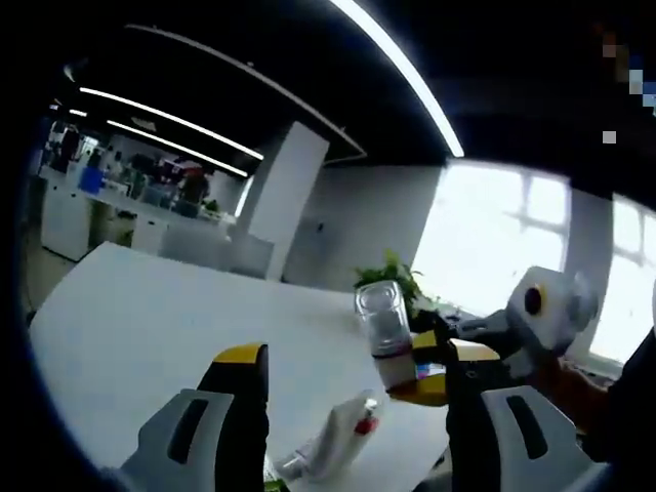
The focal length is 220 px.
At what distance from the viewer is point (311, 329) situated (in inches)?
30.11

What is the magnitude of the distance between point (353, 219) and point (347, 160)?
3.579ft

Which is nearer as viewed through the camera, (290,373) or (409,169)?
(290,373)

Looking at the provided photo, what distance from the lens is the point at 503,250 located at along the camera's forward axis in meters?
1.860

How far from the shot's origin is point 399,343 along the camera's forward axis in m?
0.126

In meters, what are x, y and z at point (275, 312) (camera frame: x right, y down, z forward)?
(-0.296, 0.233, 0.798)

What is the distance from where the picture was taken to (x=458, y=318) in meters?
1.394

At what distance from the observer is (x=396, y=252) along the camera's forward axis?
101.38 inches

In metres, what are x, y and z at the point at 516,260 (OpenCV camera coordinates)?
(1.693, 0.082, 1.757)

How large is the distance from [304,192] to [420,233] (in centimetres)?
161.1

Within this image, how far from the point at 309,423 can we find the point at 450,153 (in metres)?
2.968

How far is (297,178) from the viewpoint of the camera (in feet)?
8.907

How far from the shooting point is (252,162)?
13.786ft

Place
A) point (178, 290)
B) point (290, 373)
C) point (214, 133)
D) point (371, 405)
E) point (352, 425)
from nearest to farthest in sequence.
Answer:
point (352, 425) → point (371, 405) → point (290, 373) → point (178, 290) → point (214, 133)

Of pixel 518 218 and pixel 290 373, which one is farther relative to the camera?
pixel 518 218

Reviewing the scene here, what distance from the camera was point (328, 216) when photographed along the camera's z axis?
330.0 centimetres

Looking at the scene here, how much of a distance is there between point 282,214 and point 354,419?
2781 mm

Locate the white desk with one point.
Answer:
(154,328)

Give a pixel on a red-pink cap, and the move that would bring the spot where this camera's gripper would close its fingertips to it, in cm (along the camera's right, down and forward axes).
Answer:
(366, 423), offset (2.2, 16.0, 8.2)
